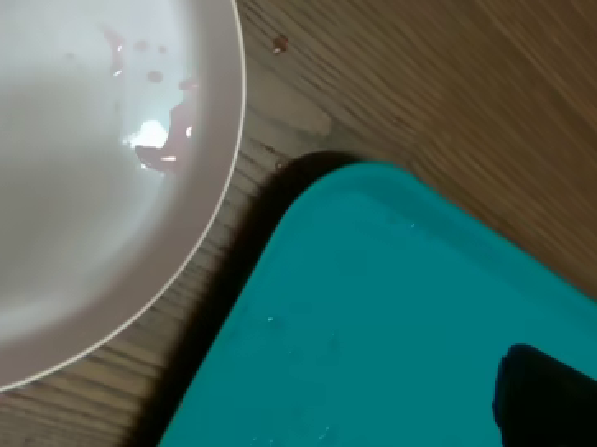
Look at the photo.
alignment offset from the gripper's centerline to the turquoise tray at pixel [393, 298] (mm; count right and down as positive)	78, 98
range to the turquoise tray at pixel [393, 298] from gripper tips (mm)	190
